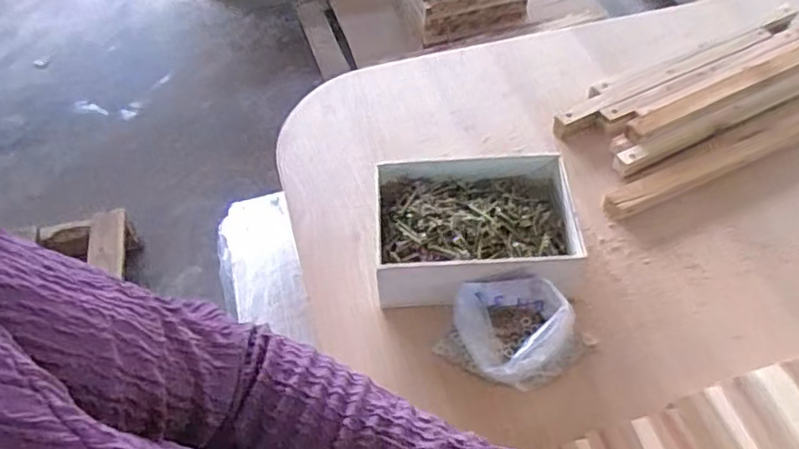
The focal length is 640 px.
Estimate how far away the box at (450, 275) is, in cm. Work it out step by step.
Endpoints: (377, 231), (580, 231)
Actual size: about 20.5 cm
Size in the image = 580 - 377 = 203 px
Distance from the camera = focal length * actual size / size in the image = 640 * 20.5 / 203 = 64.6 cm
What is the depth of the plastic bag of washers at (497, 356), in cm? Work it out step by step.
Endpoints: (433, 349), (582, 350)
Actual size: about 13.4 cm
Size in the image = sqrt((582 - 433)^2 + (350 - 349)^2) = 149 px
Distance from the camera = focal length * actual size / size in the image = 640 * 13.4 / 149 = 57.6 cm
